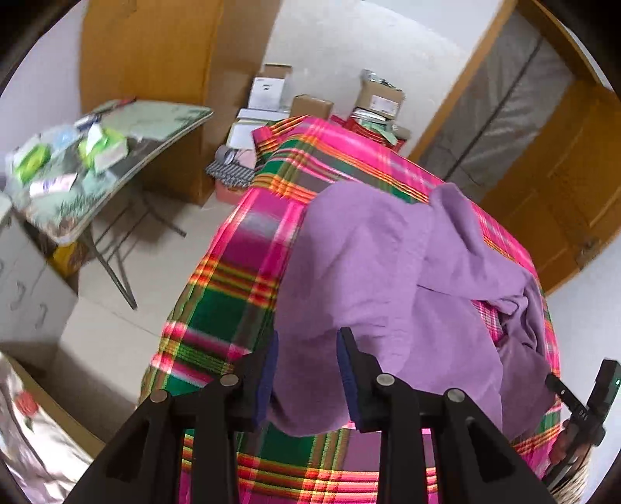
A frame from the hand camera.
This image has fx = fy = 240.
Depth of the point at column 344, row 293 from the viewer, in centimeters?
Roughly 16.2 centimeters from the viewpoint.
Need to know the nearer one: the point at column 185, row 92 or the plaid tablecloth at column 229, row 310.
The plaid tablecloth at column 229, row 310 is closer.
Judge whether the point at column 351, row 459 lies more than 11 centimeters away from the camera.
yes
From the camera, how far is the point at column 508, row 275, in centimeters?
The point at column 508, row 275 sits about 24.3 centimeters away.
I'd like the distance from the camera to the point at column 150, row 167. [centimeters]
Its depth is about 88.9 centimeters.
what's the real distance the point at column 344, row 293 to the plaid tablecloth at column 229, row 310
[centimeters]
8.9 centimeters or so.
